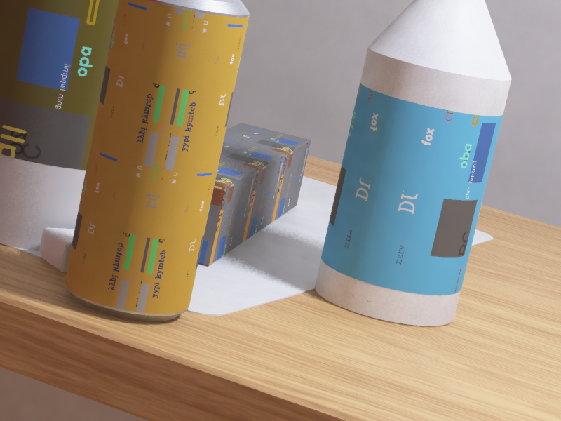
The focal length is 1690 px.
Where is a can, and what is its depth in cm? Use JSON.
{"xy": [155, 156], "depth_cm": 66.9}
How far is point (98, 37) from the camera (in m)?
0.745
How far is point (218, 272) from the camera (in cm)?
79.4
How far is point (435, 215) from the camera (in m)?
0.764
